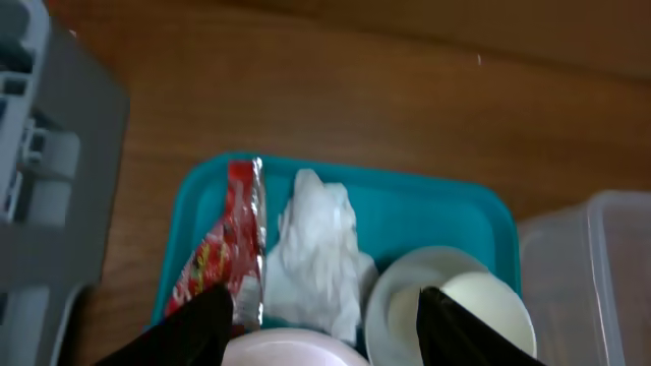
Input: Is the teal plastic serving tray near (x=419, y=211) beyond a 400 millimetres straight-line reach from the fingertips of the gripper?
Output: nope
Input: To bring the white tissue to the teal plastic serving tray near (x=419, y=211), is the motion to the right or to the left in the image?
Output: right
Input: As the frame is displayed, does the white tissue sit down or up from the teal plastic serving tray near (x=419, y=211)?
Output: down
